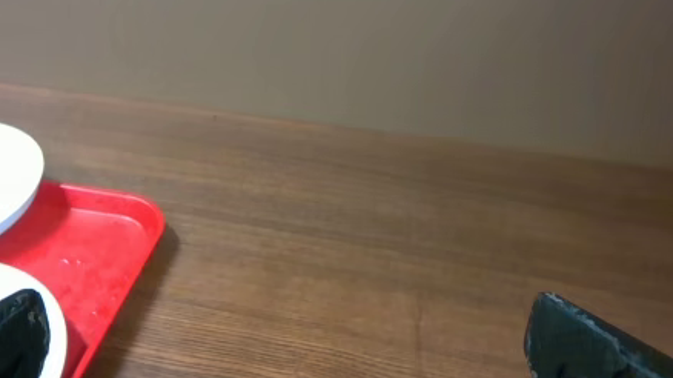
[INFO] fingertip approach distance the tray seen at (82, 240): 24.1 cm
[INFO] hand lateral shift for the tray: 16.0 cm left
